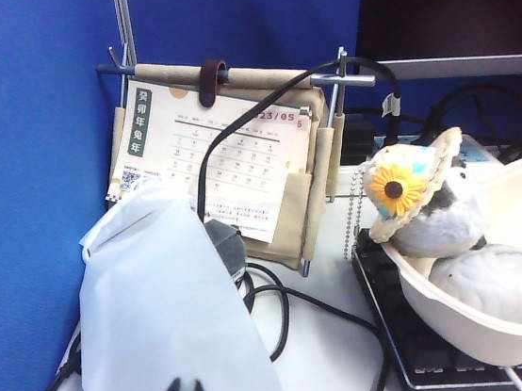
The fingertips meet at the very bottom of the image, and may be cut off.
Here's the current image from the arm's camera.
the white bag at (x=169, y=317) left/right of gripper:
left
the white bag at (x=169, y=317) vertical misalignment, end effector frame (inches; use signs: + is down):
3.3
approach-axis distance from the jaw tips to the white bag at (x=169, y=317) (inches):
4.4
